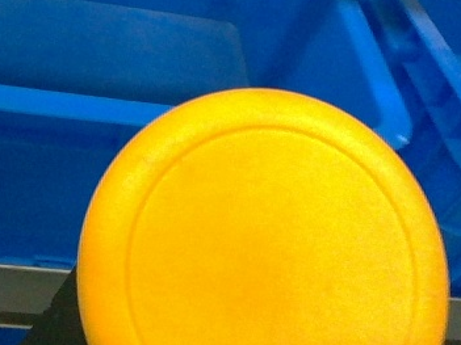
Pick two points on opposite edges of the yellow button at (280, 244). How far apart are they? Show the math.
Physical size ≈ 4.5 cm
Edges: (79, 244), (443, 244)
Size in the image = 443 − 79 = 364 px
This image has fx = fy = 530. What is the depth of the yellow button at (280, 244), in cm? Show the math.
Distance from the camera = focal length × physical size / size in the image = 530 × 4.5 / 364 = 6.6 cm
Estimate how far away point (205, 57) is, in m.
0.539
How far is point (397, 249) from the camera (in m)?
0.064
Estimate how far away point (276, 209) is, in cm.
6.4
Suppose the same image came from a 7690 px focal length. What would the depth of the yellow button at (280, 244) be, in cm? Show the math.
Distance from the camera = focal length × physical size / size in the image = 7690 × 4.5 / 364 = 95.1 cm
